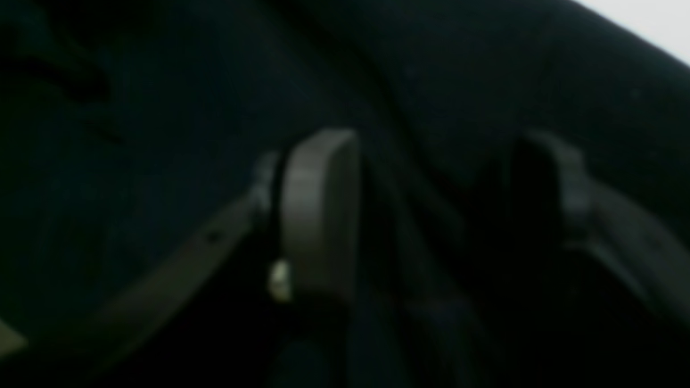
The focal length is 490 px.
Q1. What's the extra depth of the spot at pixel [36, 131] beyond the spot at [659, 124]?
A1. 8.2 centimetres

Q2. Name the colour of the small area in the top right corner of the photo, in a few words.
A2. White or pale grey

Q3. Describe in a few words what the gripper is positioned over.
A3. Dark, rumpled fabric

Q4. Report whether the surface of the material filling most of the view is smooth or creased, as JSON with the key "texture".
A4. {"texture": "creased"}

